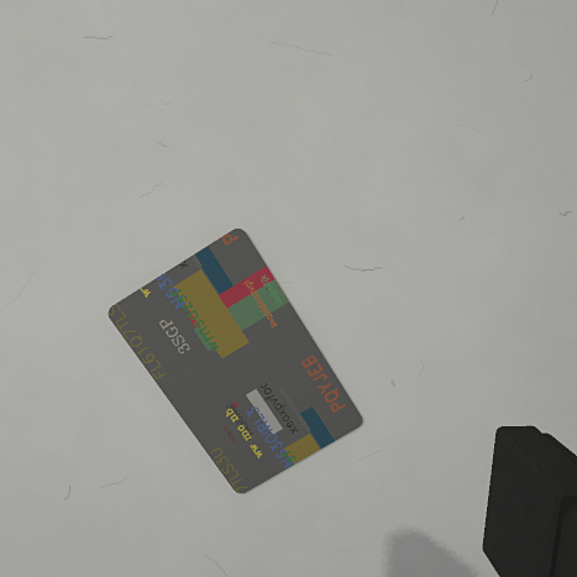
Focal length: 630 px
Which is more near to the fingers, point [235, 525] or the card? card
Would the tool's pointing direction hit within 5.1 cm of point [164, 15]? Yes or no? No.
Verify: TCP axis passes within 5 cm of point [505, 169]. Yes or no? No.
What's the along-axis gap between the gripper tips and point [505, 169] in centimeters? 11.5
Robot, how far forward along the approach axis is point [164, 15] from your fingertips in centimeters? 11.1
